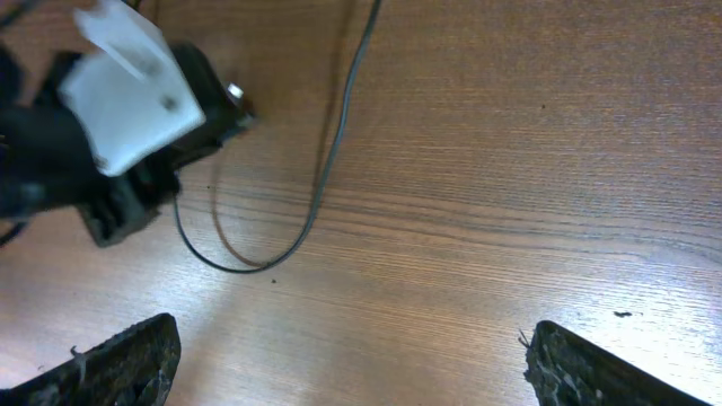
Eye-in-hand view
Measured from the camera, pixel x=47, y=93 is 20.7 centimeters away.
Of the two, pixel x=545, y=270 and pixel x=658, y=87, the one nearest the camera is pixel x=658, y=87.
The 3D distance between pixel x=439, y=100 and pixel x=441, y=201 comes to 7.1 centimeters.
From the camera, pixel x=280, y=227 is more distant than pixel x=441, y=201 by 5.2 centimeters.
